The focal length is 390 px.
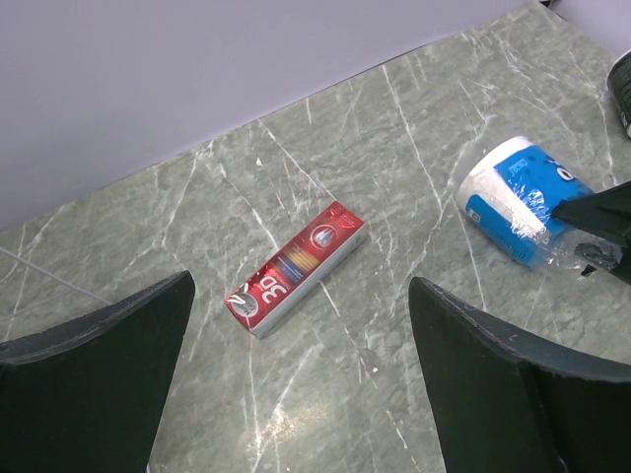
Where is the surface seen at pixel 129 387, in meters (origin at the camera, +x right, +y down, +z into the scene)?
(-0.049, 0.039, 0.101)

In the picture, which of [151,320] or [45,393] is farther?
[151,320]

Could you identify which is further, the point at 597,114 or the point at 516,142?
the point at 597,114

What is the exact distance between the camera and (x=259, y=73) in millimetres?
604

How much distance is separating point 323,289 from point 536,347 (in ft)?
1.394

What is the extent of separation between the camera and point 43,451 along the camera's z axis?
0.071 metres

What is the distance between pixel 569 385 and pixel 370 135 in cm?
58.8

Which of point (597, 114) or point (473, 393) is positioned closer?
point (473, 393)

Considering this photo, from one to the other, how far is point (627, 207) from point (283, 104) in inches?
20.13

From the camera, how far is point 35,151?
54.7 cm

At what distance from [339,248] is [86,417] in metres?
0.412

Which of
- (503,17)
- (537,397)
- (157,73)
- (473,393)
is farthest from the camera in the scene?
(503,17)

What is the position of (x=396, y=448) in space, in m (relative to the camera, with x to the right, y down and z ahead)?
(0.088, 0.225, 0.409)

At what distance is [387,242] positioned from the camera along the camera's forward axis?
52.2cm

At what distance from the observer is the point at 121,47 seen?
0.488 m

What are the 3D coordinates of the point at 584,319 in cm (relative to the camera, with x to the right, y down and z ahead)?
(31.4, 9.4, 44.4)

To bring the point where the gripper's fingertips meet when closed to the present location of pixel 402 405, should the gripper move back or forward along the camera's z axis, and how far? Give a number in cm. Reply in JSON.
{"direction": "forward", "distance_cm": 27.9}

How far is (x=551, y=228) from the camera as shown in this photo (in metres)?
0.397

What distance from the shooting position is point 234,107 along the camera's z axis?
25.02 inches

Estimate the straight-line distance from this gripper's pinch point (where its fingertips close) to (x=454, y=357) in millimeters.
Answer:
65

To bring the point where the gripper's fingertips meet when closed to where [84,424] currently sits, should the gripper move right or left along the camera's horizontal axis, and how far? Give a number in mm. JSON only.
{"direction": "left", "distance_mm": 43}

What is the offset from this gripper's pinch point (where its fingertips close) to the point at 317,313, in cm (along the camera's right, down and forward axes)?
(1.1, 7.7, 34.0)

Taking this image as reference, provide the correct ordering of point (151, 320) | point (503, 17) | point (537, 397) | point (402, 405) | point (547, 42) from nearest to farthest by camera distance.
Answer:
point (537, 397) → point (151, 320) → point (402, 405) → point (547, 42) → point (503, 17)

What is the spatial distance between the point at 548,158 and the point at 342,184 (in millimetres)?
265

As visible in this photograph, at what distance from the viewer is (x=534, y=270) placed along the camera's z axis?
1.570ft

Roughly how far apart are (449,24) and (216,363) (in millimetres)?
679

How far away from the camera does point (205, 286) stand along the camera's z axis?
52.7cm
